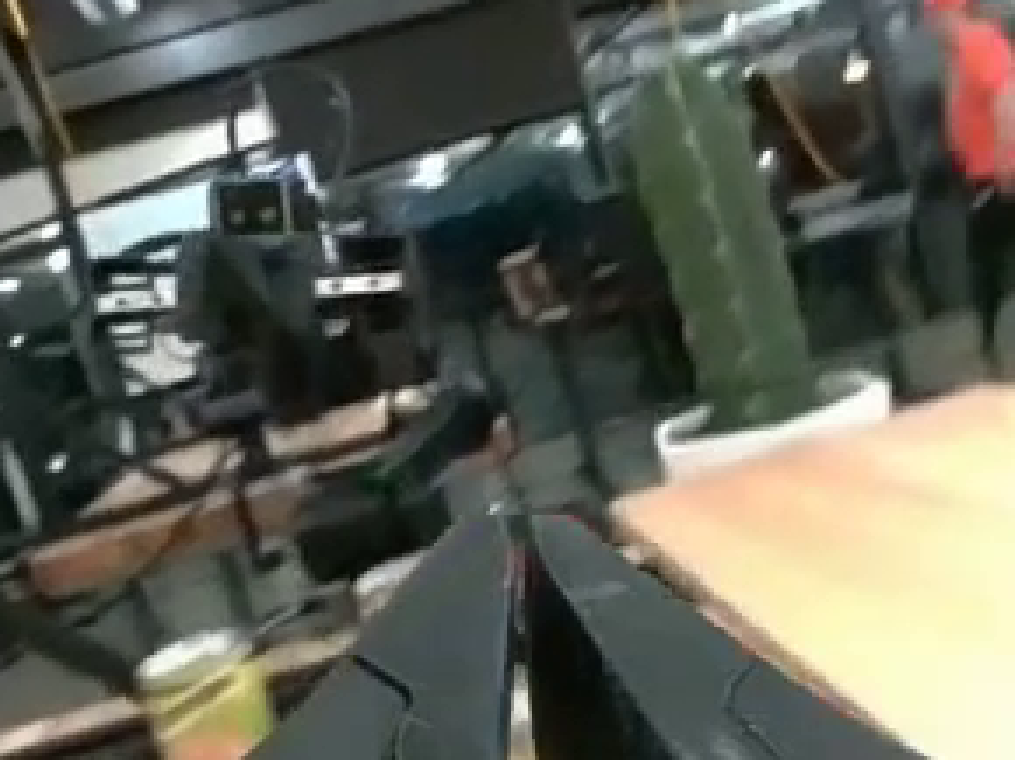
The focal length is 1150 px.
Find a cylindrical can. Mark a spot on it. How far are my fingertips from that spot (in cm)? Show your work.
Where the fingertips would meet: pixel (540, 584), depth ≈ 10.9 cm
Cylindrical can: pixel (204, 691), depth ≈ 62.8 cm
Ahead = object depth - fingertip depth = 62.8 - 10.9 = 51.9 cm
Right of the fingertips ≈ -13.3 cm
Down from the fingertips ≈ 14.8 cm
Distance = √(ahead² + right² + down²) = √(51.9² + (-13.3)² + 14.8²) = 55.6 cm
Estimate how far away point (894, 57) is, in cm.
466.9
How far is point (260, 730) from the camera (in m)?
0.64
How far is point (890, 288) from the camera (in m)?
4.66
